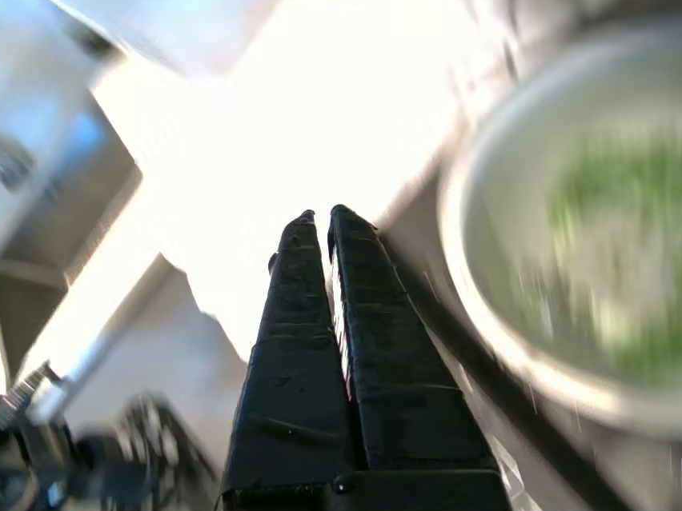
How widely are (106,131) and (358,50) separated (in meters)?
0.72

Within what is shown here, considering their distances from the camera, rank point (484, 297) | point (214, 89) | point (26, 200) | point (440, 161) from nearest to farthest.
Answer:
1. point (484, 297)
2. point (440, 161)
3. point (214, 89)
4. point (26, 200)

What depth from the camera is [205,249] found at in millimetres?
697

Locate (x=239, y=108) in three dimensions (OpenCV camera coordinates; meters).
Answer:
(-0.145, -0.208, 0.710)

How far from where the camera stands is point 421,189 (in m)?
0.54

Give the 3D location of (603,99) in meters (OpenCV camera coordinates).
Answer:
(0.170, -0.102, 0.349)

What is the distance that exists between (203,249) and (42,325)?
70.6cm

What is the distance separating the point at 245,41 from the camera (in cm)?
66.7

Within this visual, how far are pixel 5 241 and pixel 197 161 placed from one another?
2.254ft

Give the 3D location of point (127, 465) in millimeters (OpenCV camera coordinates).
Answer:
(-251, 248, 578)

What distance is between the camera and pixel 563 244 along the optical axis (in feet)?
1.24

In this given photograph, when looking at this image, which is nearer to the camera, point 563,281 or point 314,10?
point 563,281

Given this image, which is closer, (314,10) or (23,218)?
(314,10)

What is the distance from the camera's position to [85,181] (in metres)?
1.16

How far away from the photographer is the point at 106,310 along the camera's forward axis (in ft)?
2.64

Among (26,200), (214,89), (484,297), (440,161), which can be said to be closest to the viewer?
(484,297)

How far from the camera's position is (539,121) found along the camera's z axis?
13.95 inches

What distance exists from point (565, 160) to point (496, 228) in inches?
2.78

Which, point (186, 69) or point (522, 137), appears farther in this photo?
point (186, 69)

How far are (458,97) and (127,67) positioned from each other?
2.399 feet

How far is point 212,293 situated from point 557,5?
1.646 feet

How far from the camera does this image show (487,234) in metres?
0.37

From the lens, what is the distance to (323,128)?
647 millimetres
